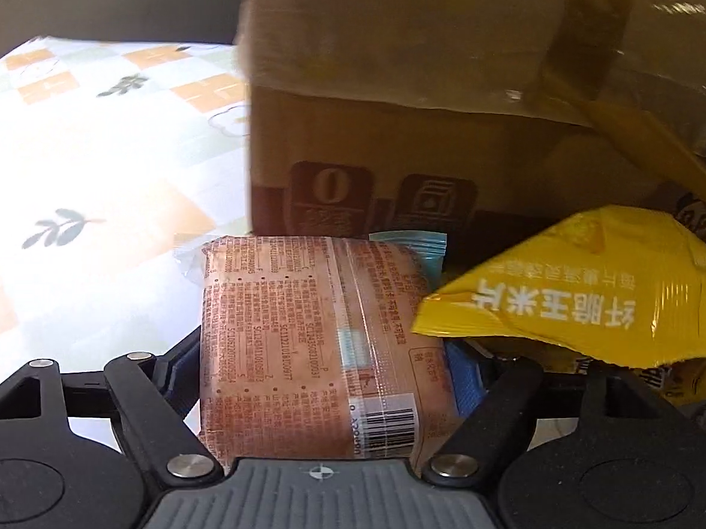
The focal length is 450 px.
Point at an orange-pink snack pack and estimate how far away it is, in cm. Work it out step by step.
Location: (307, 351)
Edge pixels: (201, 348), (443, 354)
Apparent span = sqrt((443 - 201)^2 + (354 - 348)^2) = 242 px
Real span ≈ 6.7 cm
Distance from the camera = focal length * real span / apparent span = 450 * 6.7 / 242 = 12.5 cm
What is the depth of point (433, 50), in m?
0.143
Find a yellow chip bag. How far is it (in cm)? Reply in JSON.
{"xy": [612, 291], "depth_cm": 10.6}
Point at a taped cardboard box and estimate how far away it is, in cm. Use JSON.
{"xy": [450, 33], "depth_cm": 13.8}
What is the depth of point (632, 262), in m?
0.110
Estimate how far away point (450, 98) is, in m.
0.155
